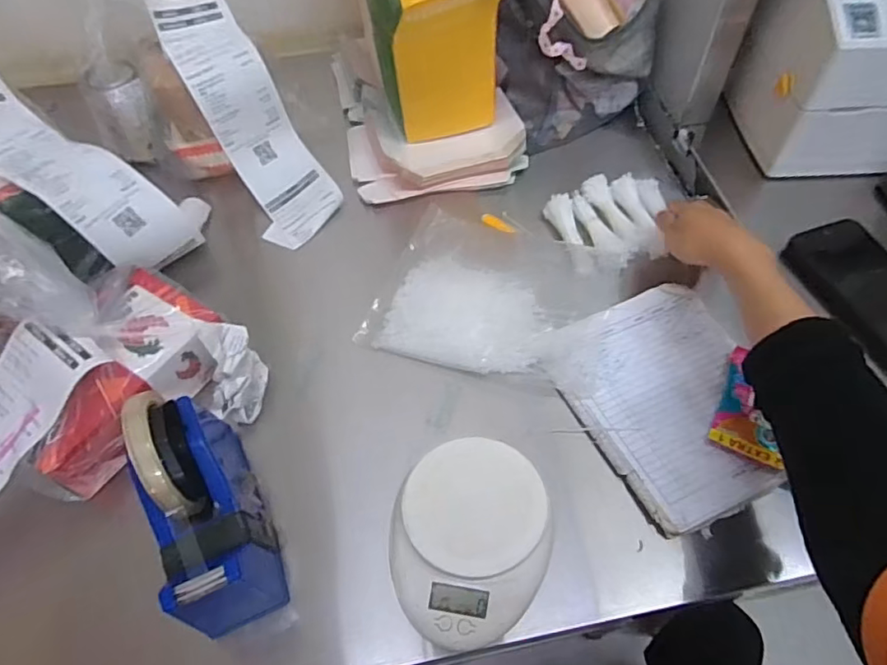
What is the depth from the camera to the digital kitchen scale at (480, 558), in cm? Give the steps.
Edge pixels: (470, 437), (470, 651)
True size across the view: about 15.7 cm
Size in pixels = 651 - 437 = 214 px
Focal length: about 550 px
Distance from the camera = focal length * true size / size in pixels = 550 * 15.7 / 214 = 40.4 cm
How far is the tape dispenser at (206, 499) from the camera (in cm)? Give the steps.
Edge pixels: (154, 392), (210, 638)
True size across the view: about 17.8 cm
Size in pixels = sqrt((210 - 154)^2 + (638 - 392)^2) = 252 px
Distance from the camera = focal length * true size / size in pixels = 550 * 17.8 / 252 = 38.8 cm
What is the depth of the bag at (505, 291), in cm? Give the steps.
Edge pixels: (409, 242), (620, 300)
True size across the view: about 21.1 cm
Size in pixels = sqrt((620 - 409)^2 + (300 - 242)^2) = 219 px
Distance from the camera = focal length * true size / size in pixels = 550 * 21.1 / 219 = 53.0 cm
